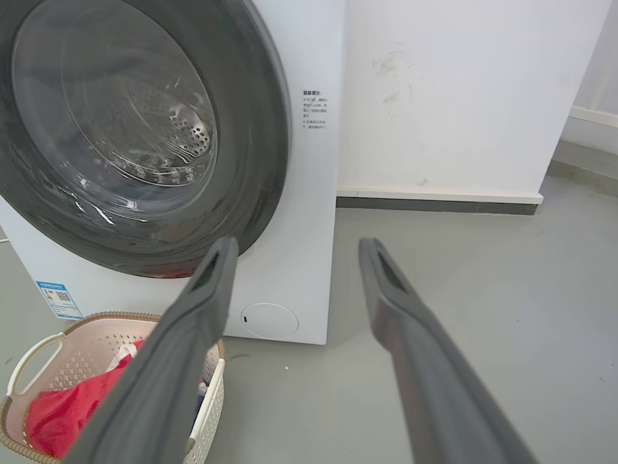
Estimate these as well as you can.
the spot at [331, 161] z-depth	44.4 cm.
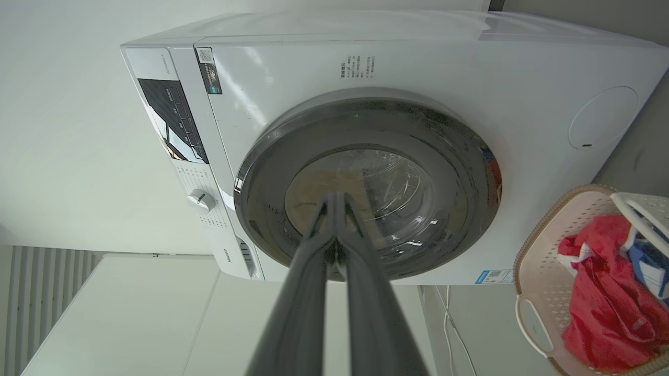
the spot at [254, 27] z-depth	44.0 cm.
